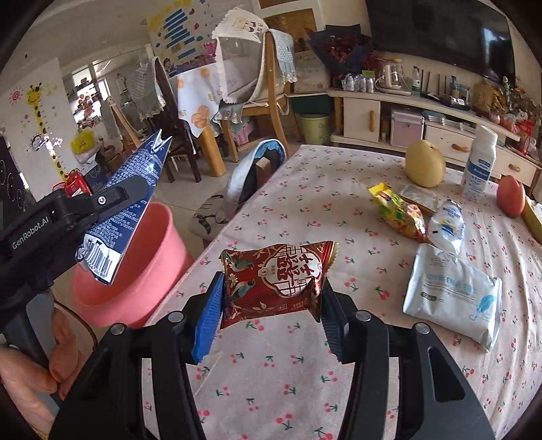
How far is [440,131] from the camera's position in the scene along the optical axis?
87.2 cm

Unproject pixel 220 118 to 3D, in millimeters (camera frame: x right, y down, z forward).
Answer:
(-357, -718, 1259)

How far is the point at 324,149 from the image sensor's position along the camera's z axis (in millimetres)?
450

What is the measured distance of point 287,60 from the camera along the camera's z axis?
100.2 centimetres

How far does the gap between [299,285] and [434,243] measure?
0.219 meters

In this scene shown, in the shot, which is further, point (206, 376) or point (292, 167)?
point (292, 167)

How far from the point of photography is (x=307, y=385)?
0.138m

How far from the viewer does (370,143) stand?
119.1 centimetres

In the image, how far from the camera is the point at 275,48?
2.823 feet

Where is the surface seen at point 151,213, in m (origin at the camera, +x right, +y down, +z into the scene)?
(-0.209, -0.018, 0.318)

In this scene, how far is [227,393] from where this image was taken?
13.9 centimetres

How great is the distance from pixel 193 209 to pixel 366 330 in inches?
49.50

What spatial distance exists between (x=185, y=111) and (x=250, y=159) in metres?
0.897

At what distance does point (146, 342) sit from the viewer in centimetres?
6.3

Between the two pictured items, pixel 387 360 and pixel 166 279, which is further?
pixel 166 279

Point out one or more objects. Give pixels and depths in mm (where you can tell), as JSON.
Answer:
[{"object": "white soft pouch", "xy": [451, 291]}, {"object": "round pear", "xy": [425, 164], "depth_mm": 262}, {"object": "bench", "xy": [305, 372], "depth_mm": 147}, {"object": "white bottle", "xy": [479, 166]}, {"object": "crumpled white-and-blue wrapper", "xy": [447, 223], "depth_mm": 213}, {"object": "red foil snack packet", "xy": [277, 277], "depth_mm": 103}]

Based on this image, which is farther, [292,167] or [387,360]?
[292,167]

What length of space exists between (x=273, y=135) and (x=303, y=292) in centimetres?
186.4
